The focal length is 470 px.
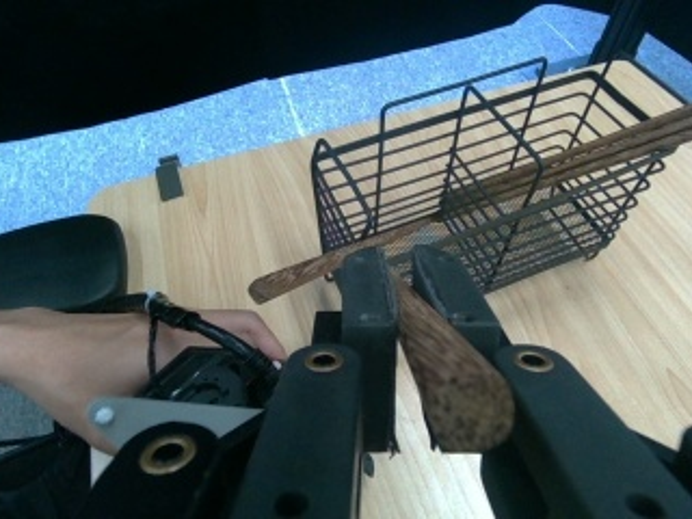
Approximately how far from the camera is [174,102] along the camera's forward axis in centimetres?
125.7

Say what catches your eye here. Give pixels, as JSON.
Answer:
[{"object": "brown wooden chopstick", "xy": [440, 357]}]

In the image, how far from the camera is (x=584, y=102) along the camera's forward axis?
1.624 feet

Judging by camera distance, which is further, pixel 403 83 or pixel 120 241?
pixel 403 83

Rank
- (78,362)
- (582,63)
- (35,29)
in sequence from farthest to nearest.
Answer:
(582,63) → (35,29) → (78,362)

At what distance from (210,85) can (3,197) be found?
0.673m

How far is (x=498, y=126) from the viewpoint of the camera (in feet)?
1.562

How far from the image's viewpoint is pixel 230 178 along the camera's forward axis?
44.6cm

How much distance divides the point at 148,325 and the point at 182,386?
0.073 metres

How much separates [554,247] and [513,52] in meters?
1.476

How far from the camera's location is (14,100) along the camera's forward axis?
110.9 cm

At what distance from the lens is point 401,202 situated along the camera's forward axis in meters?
0.415

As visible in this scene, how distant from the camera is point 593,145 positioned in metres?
0.283

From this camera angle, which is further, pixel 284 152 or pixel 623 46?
pixel 623 46

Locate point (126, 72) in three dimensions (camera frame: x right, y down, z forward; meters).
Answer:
(-0.528, -0.451, 1.136)

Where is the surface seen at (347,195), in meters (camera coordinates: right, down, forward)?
(0.001, -0.058, 0.428)

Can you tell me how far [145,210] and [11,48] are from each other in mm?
875

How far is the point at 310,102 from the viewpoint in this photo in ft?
4.923
